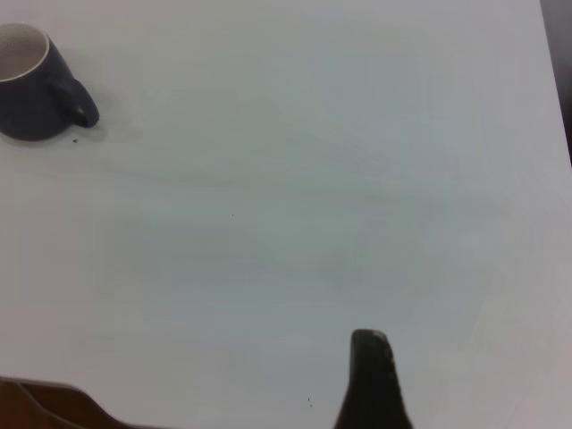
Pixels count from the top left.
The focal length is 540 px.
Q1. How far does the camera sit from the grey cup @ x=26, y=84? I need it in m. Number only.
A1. 0.502

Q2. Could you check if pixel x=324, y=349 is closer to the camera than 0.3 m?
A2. nope

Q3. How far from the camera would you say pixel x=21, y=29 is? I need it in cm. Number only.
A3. 53.1

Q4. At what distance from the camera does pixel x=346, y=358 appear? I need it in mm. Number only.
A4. 464

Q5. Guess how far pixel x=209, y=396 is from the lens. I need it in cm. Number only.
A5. 44.8

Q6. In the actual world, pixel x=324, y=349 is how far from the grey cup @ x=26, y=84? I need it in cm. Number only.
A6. 36.0

